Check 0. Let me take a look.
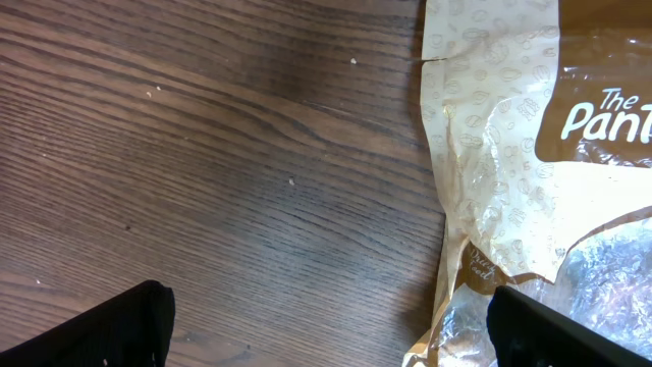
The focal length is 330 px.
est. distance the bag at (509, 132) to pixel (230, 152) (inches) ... 5
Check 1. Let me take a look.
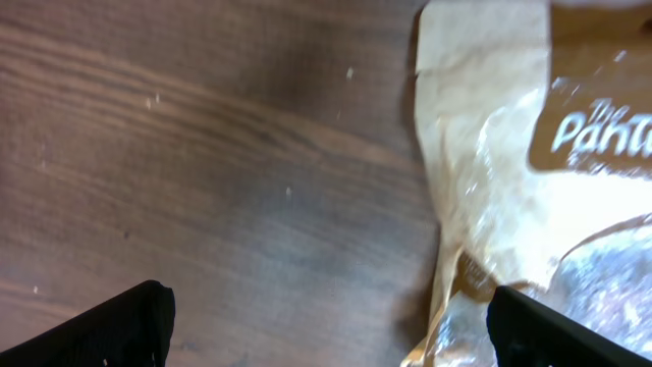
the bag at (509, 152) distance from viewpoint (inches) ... 5
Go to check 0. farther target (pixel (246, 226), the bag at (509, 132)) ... pixel (246, 226)
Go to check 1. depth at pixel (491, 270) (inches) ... 5
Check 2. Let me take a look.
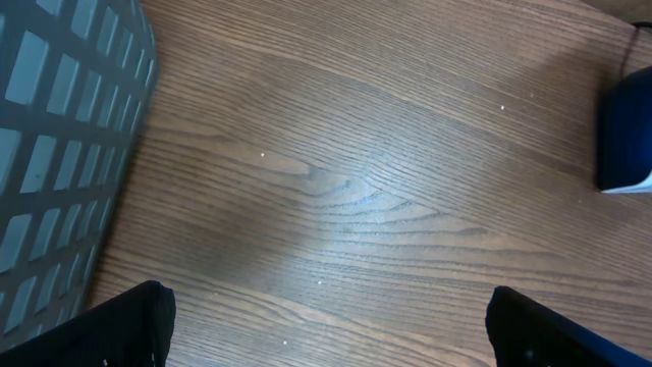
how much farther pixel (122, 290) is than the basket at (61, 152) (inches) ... 5
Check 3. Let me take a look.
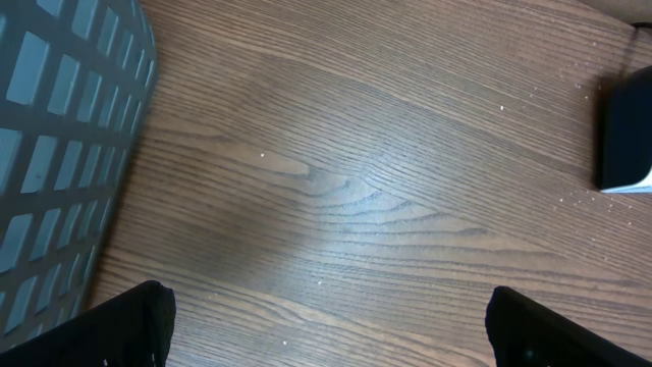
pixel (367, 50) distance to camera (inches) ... 12
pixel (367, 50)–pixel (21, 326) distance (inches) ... 12
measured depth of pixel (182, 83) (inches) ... 11
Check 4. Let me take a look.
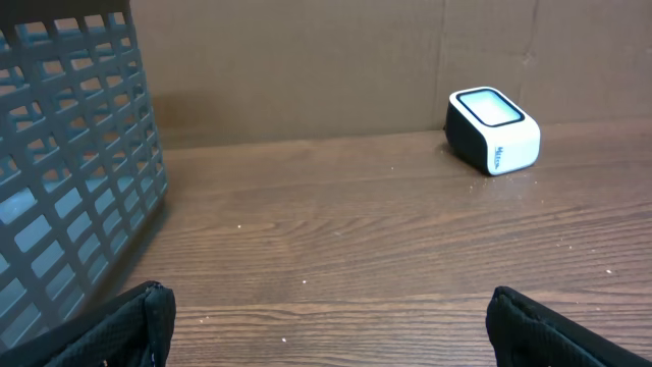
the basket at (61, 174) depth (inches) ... 10
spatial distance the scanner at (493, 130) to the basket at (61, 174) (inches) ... 18
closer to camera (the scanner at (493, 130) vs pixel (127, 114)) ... pixel (127, 114)
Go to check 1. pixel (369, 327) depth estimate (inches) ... 8
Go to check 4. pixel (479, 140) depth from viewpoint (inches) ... 17
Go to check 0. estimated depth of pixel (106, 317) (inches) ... 3
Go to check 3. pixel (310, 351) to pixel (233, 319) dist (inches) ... 3
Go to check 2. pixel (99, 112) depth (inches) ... 7
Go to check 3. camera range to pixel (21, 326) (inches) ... 7
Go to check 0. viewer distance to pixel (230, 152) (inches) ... 6
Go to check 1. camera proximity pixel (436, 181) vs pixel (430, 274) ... pixel (436, 181)
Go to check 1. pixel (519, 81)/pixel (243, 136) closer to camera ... pixel (519, 81)
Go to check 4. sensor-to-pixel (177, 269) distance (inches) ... 14
